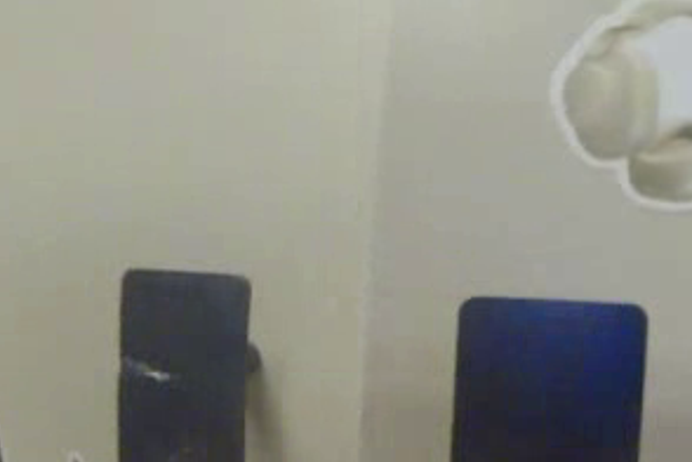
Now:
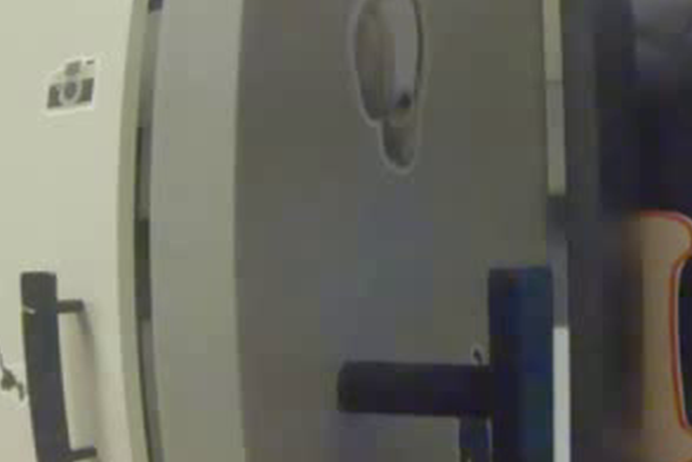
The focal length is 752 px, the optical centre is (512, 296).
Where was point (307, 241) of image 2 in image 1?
moved
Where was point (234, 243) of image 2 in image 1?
moved
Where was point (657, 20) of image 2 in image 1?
out of view
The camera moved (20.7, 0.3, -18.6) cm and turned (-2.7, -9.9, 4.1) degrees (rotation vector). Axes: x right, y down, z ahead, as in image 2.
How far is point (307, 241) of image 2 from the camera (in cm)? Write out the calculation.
In image 1: it moved, so can't triangulate
Depth by eye ~ 10.0 cm
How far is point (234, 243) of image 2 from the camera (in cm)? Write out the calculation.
In image 1: it moved, so can't triangulate
Depth by eye ~ 8.2 cm
